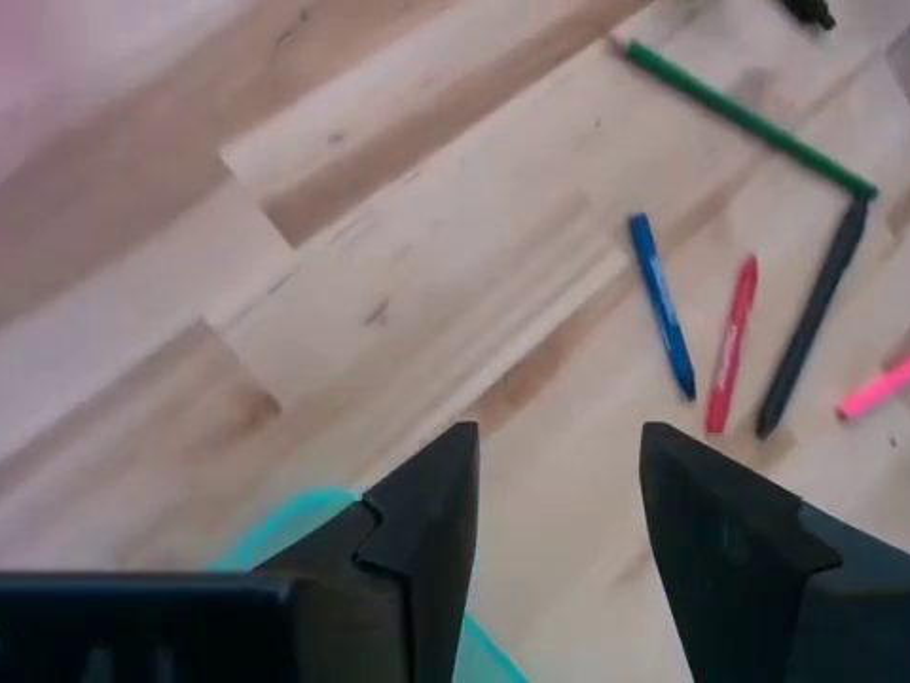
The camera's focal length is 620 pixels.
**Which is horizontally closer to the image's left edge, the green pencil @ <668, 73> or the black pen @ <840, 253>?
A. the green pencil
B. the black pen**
A.

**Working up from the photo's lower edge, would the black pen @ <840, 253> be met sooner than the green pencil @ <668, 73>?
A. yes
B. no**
A.

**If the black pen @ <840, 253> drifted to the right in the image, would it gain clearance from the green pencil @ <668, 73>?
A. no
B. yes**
B.

